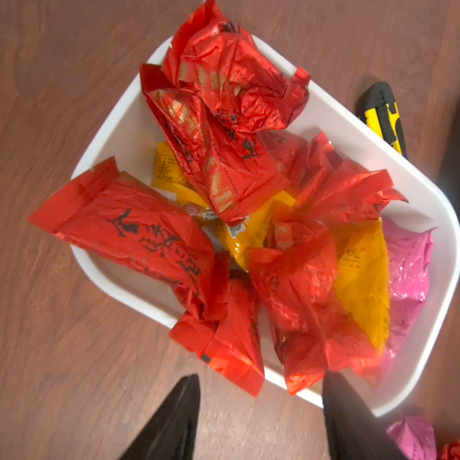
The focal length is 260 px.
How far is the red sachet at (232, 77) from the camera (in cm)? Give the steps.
Real size: about 4.1 cm
Edges: (209, 109), (256, 48)
Apparent size = sqrt((256 - 209)^2 + (109 - 48)^2) = 77 px
Depth = focal length * real size / apparent size = 260 * 4.1 / 77 = 13.8 cm
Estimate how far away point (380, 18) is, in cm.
27.3
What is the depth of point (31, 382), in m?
0.183
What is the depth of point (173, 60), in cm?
13.6
